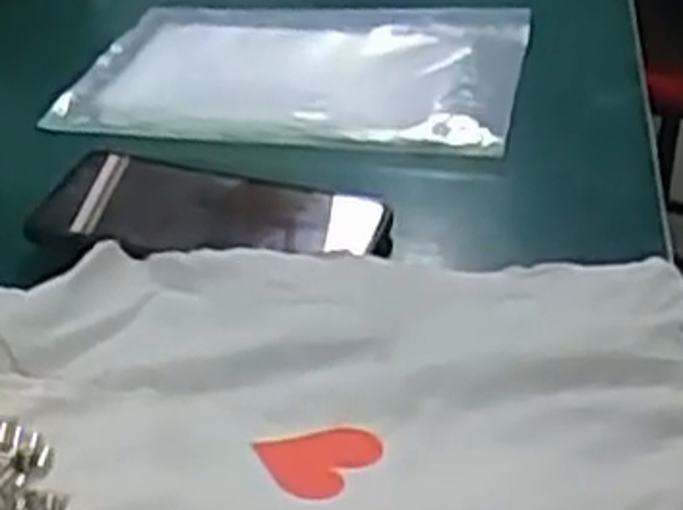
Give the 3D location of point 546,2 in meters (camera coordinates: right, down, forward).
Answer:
(0.188, -0.232, 1.169)

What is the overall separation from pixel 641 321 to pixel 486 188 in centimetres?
14.1

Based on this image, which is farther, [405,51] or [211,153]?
[405,51]

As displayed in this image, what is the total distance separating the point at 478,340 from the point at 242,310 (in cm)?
10.2

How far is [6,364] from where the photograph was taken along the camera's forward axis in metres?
0.517

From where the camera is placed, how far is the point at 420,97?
70.6 cm

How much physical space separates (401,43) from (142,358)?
34.2 cm

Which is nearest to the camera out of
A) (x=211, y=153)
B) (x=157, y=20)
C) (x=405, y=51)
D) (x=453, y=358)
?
(x=453, y=358)

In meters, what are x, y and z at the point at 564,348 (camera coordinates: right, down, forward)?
(0.089, 0.038, 0.510)

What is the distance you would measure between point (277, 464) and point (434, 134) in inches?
10.50

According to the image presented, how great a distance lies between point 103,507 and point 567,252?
249 millimetres

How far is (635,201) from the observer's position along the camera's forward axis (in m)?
0.632

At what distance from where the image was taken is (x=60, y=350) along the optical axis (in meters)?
0.528

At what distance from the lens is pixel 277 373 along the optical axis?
1.660 feet

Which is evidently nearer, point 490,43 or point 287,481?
point 287,481

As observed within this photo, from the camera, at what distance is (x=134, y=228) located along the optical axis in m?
0.587

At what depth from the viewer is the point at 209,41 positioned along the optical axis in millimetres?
811

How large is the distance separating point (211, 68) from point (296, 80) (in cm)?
6.0

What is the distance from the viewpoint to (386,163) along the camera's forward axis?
2.214 ft

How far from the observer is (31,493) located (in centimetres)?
44.4

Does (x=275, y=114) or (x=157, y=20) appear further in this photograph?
(x=157, y=20)

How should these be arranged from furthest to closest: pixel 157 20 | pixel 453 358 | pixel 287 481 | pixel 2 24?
1. pixel 2 24
2. pixel 157 20
3. pixel 453 358
4. pixel 287 481

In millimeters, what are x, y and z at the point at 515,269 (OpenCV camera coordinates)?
(78, 6, 571)
